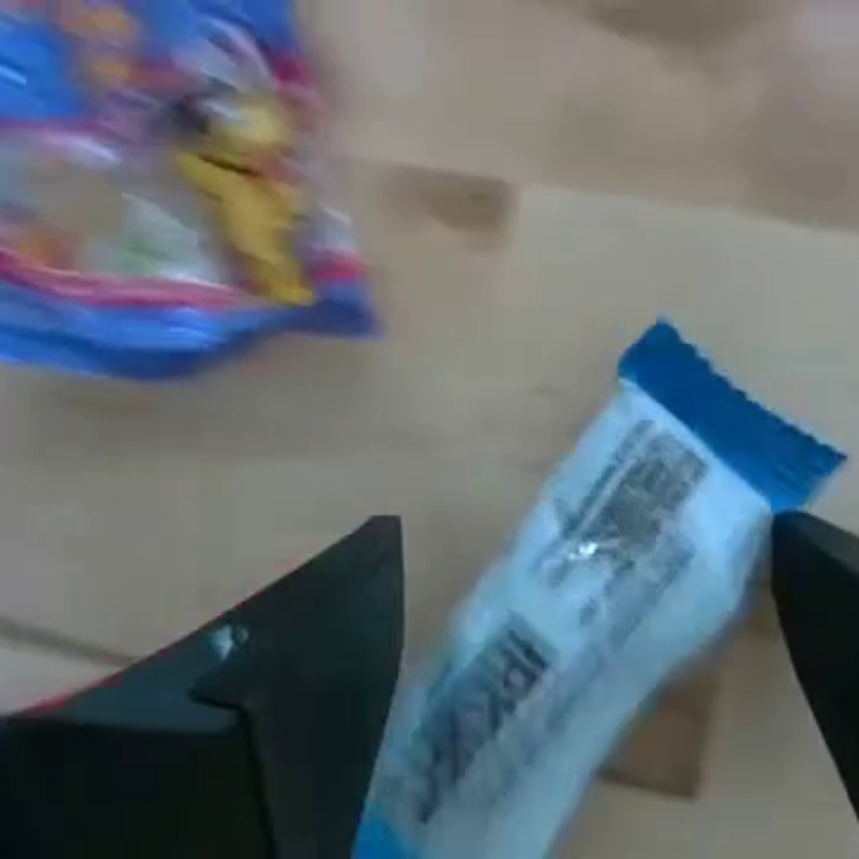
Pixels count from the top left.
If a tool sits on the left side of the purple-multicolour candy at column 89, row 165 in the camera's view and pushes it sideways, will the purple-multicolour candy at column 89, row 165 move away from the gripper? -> no
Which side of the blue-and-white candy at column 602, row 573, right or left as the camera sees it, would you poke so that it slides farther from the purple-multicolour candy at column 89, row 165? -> left
